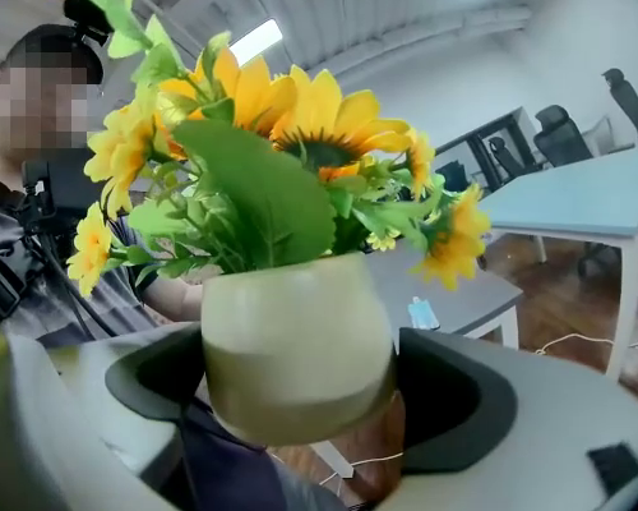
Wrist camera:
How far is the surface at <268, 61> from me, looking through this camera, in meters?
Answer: Approximately 1.331 m
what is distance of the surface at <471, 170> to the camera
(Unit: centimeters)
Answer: Approximately 215.2 cm
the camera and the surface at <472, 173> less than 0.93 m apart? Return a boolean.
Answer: False
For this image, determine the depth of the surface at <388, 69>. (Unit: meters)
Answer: Approximately 1.760 m
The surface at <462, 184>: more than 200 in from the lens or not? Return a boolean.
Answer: False
